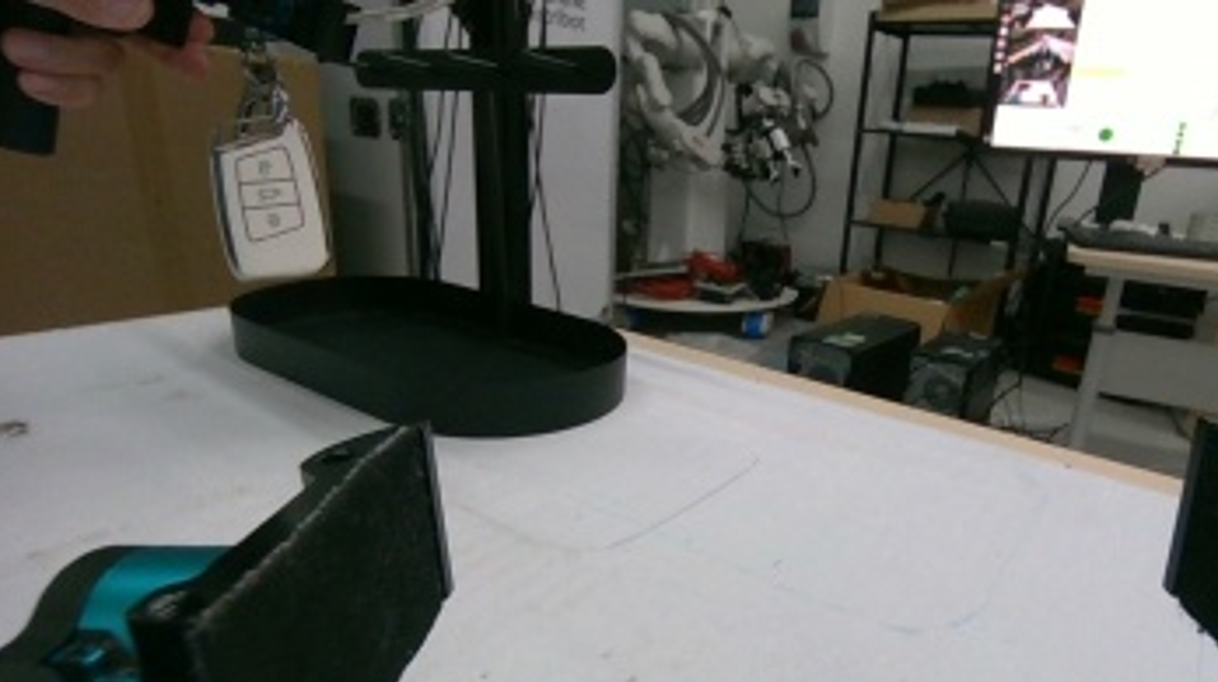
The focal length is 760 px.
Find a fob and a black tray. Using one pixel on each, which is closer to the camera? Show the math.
Fob: pixel (274, 232), depth: about 30.8 cm
Black tray: pixel (442, 358), depth: about 52.1 cm
Comparison: 30.8 < 52.1
Closer: fob
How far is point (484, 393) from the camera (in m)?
0.387
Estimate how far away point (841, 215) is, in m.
3.534
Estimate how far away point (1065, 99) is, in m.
1.563
